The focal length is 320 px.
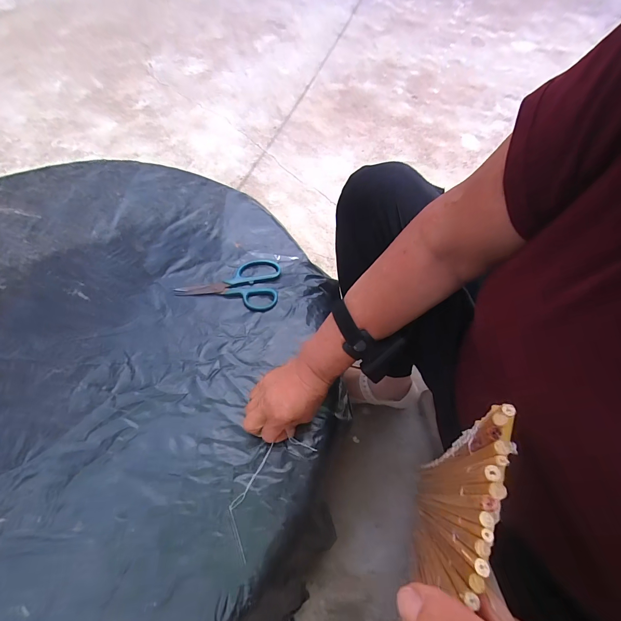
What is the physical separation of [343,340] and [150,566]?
0.342m

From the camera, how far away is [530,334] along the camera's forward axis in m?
0.272

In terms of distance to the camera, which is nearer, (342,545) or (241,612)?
(241,612)

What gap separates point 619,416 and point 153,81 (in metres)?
1.894

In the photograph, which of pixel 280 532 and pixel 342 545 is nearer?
pixel 280 532

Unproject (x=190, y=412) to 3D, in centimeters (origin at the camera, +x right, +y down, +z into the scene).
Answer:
(-17.3, 14.7, 46.6)

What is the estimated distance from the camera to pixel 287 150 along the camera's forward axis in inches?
47.80

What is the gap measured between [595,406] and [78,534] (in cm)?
54.3

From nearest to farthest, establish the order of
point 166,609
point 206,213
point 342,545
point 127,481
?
point 166,609 → point 127,481 → point 342,545 → point 206,213

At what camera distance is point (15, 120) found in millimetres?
1270

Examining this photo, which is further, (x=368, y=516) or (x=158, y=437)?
(x=368, y=516)

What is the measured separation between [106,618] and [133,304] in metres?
0.401

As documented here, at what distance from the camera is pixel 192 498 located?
411 mm

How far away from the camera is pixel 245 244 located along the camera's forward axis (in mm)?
632

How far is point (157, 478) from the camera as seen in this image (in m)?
0.417

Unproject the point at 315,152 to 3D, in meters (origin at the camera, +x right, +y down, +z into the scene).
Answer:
(0.019, -0.603, 1.236)

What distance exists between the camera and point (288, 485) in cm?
43.3

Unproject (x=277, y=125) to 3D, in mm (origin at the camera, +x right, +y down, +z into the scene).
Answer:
(-137, -757, 1322)

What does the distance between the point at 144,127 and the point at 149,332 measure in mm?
1152

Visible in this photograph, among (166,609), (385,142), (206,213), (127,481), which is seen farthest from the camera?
(385,142)

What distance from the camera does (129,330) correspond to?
1.699ft

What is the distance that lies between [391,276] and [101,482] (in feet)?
1.453

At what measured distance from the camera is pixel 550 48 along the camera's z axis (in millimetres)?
1894
